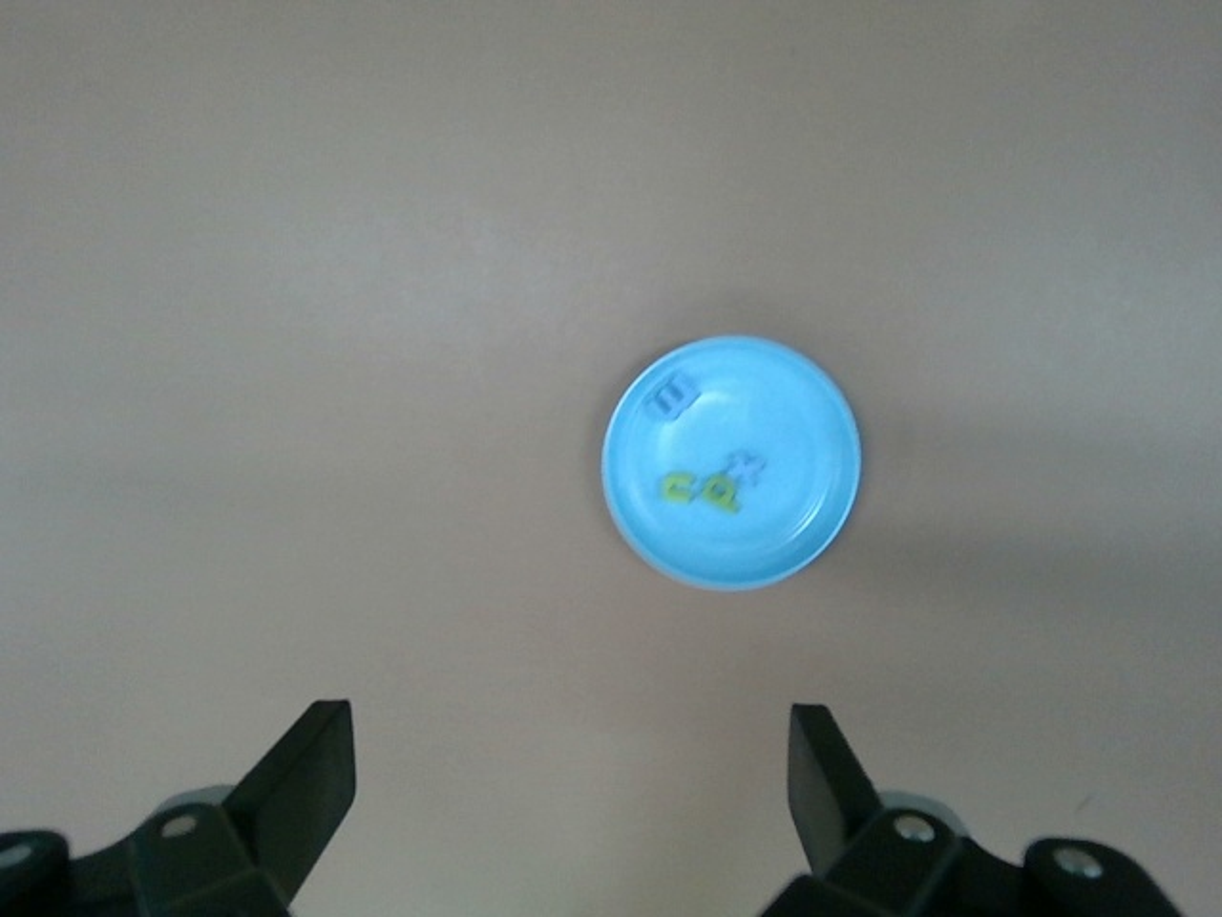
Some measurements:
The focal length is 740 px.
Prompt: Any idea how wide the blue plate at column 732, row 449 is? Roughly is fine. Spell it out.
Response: twenty centimetres

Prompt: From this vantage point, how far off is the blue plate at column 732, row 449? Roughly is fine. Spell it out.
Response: sixty centimetres

